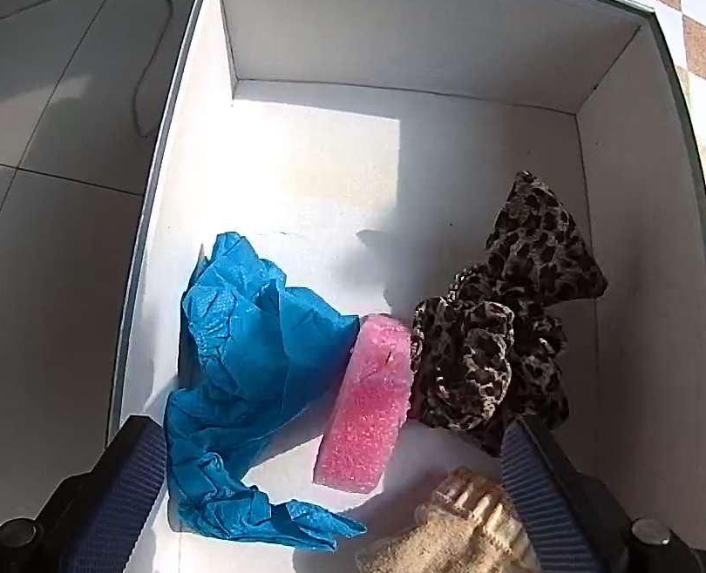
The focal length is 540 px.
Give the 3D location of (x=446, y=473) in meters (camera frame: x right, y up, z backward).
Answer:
(0.043, -0.085, -0.233)

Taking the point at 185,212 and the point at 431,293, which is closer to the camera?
the point at 185,212

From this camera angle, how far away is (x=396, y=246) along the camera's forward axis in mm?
259

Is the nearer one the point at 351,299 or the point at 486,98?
the point at 351,299

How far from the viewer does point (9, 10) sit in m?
0.916

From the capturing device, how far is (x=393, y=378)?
0.610ft

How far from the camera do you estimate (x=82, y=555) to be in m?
0.068

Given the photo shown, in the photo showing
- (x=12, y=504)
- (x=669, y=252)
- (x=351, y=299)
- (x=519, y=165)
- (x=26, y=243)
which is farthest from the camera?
(x=26, y=243)

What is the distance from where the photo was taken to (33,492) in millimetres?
715

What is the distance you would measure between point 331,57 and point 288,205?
3.18 inches

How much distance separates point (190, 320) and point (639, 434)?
19.8 centimetres

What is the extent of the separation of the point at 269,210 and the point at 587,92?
18.5 cm

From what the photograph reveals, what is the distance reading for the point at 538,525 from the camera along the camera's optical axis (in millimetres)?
87

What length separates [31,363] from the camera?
76.1 centimetres

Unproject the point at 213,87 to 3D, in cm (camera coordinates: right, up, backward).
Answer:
(-6.2, 9.0, -22.5)

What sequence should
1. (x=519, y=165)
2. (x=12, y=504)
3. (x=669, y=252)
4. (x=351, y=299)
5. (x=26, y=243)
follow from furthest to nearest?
(x=26, y=243) → (x=12, y=504) → (x=519, y=165) → (x=351, y=299) → (x=669, y=252)

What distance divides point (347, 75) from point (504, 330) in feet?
0.535

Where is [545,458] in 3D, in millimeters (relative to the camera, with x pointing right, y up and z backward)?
(36, -32, -92)

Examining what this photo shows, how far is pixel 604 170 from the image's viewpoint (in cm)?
25.2

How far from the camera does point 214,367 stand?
20.6 centimetres

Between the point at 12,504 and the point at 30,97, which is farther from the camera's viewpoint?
the point at 30,97

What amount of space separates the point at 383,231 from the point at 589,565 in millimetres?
206

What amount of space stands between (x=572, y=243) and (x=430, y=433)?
0.106 m
